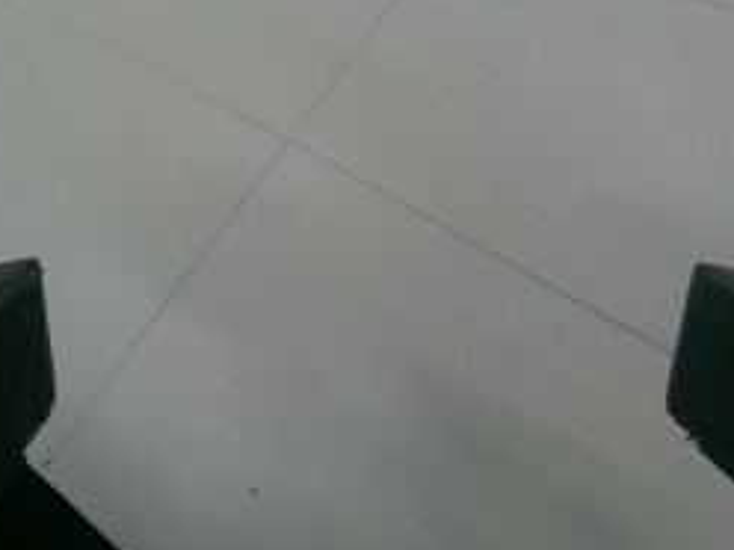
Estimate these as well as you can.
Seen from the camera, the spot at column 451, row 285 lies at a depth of 16.4 centimeters.
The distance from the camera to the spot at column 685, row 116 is 17.3 centimeters.
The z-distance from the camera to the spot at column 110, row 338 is 16.7 centimeters.
